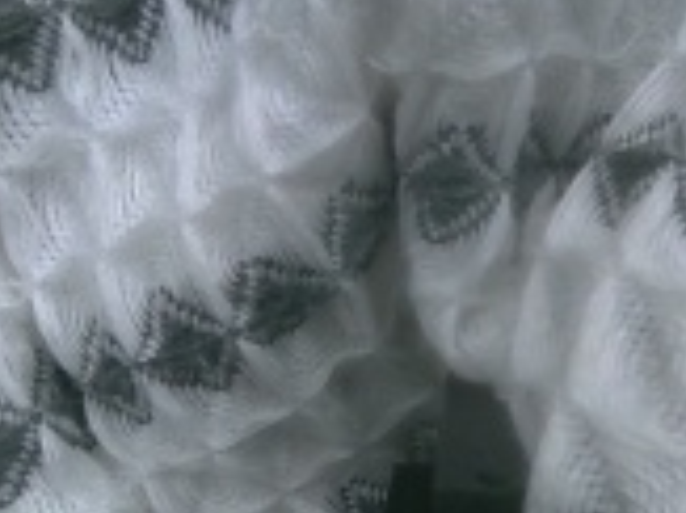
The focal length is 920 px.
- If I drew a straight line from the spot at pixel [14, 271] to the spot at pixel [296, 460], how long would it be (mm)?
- About 38 mm, straight-line.
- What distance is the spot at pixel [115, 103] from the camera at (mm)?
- 107 mm, roughly.
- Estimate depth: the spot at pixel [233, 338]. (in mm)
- It's roughly 106 mm from the lens.
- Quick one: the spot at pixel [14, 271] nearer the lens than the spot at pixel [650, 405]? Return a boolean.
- false
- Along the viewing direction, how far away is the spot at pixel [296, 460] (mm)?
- 112 mm or so.
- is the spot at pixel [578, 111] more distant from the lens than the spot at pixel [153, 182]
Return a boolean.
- false
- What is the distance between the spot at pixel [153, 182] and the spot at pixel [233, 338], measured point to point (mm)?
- The distance is about 19 mm.
